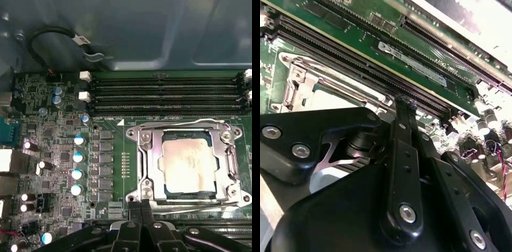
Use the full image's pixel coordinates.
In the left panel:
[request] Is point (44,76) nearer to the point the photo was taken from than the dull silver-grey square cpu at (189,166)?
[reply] No
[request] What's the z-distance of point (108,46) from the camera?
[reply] 18 centimetres
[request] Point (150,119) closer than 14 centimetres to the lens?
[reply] No
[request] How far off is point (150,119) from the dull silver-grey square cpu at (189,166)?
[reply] 5 centimetres
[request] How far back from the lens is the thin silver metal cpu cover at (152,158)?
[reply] 18 centimetres
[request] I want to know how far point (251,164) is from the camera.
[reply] 18 centimetres
